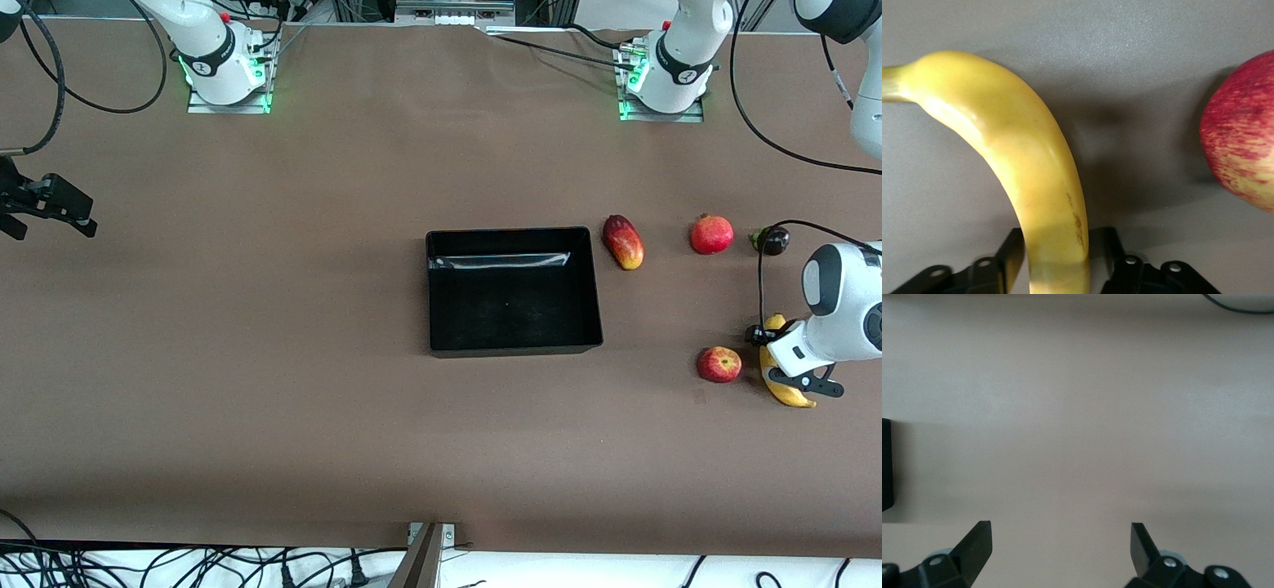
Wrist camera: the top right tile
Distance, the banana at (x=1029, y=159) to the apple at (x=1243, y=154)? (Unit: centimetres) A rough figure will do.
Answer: I get 8 cm.
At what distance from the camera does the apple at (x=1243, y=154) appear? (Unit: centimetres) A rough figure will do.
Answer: 9 cm.
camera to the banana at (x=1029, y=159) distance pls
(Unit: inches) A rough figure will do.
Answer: Depth: 4 in.
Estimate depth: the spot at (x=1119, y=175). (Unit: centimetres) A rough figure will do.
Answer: 14 cm.
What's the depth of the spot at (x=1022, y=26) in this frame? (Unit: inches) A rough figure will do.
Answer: Approximately 5 in.
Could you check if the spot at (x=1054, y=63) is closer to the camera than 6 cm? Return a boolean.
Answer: False
